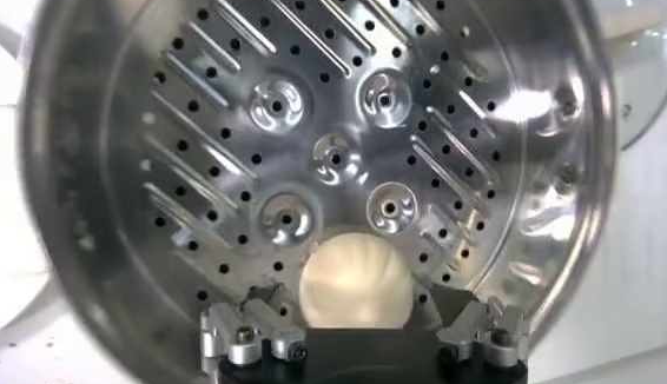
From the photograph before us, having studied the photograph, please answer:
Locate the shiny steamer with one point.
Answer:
[337, 159]

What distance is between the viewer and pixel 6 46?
34.8 cm

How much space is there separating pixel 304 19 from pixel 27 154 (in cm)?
16.7

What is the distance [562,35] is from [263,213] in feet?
0.693

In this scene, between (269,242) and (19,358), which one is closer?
(269,242)

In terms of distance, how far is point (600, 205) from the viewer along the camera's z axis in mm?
220

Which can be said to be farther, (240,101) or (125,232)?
(240,101)

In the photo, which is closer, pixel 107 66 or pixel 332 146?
pixel 107 66

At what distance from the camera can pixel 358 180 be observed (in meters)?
0.266

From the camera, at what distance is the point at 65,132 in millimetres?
186

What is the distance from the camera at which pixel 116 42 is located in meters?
0.204

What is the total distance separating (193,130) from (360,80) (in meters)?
0.111

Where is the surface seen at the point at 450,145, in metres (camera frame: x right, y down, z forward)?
(0.084, -0.033, 0.275)

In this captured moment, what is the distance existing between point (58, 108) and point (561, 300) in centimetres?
29.1

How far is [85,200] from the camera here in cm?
20.0

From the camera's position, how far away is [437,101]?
27.0 centimetres

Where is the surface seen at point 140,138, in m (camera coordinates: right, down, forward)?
(-0.113, -0.031, 0.228)

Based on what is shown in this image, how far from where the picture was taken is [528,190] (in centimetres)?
26.8
